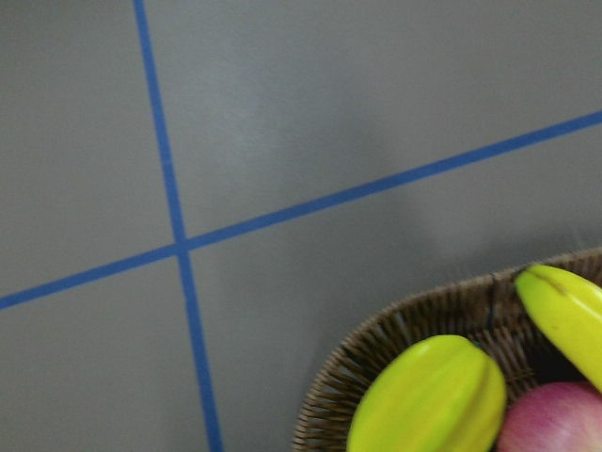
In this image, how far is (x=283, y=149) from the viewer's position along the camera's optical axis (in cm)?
36.6

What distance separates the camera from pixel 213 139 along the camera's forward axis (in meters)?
0.376

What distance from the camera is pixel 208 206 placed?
0.360 m

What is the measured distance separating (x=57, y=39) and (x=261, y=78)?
8.49 inches

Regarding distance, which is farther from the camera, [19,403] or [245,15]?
[245,15]

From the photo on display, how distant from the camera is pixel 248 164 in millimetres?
366

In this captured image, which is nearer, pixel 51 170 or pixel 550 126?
pixel 550 126

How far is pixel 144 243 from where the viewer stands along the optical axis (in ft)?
1.173

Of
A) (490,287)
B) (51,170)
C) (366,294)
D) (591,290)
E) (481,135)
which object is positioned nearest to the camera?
(591,290)

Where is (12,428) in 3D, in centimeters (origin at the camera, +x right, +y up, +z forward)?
(-22.0, -15.6, 32.9)

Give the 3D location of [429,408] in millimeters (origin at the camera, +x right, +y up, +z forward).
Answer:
(70, -100, 236)

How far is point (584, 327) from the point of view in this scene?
227mm

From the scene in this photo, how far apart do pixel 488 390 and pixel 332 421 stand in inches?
3.86

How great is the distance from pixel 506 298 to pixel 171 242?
25.2cm

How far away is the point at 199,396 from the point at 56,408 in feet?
0.369

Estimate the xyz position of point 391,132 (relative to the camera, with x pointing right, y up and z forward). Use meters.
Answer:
(0.075, 0.076, 0.358)

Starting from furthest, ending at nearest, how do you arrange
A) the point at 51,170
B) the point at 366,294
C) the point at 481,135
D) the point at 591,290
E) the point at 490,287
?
the point at 51,170, the point at 481,135, the point at 366,294, the point at 490,287, the point at 591,290

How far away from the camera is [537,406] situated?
233 mm

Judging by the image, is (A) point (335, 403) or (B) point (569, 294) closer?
(B) point (569, 294)

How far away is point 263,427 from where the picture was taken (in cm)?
30.9

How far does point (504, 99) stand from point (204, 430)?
34.7 cm

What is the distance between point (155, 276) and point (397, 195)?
0.668 ft

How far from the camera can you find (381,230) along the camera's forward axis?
33.8cm
